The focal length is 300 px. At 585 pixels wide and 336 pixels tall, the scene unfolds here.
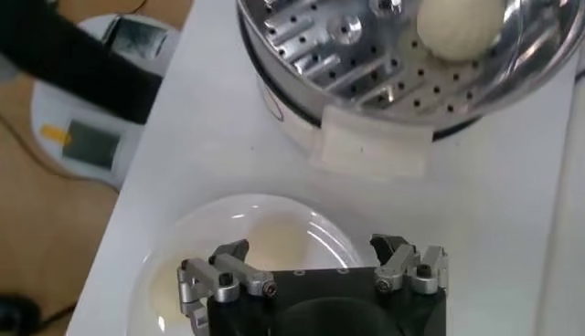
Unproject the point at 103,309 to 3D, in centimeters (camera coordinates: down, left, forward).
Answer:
(17.8, 24.9, 38.8)

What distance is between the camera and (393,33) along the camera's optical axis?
0.297 meters

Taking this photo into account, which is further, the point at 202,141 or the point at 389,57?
the point at 202,141

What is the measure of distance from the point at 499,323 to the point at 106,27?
1277 millimetres

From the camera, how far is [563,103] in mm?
464

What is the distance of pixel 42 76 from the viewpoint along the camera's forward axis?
2.282 ft

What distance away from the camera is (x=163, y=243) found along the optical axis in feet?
1.246

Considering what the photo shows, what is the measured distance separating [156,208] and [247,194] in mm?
125

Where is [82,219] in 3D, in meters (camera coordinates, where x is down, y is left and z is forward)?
(0.167, 0.776, 1.089)

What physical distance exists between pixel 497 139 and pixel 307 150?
0.291 metres

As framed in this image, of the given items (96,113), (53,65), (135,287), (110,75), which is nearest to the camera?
(135,287)

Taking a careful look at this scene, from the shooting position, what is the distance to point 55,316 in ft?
3.403

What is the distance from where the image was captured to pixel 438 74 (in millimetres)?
292

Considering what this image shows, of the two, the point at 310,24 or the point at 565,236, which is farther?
the point at 565,236

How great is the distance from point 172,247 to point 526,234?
498mm

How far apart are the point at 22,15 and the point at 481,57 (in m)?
0.810

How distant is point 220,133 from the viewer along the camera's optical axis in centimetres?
43.2

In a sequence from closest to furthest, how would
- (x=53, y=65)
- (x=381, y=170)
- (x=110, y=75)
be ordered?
(x=381, y=170) < (x=53, y=65) < (x=110, y=75)

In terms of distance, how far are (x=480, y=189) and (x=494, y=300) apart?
0.157 metres

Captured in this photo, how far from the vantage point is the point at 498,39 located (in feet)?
0.941

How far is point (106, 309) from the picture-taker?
1.276 feet

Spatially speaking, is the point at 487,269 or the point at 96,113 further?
the point at 96,113

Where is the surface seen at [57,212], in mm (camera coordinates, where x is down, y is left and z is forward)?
(141, 870, 1089)
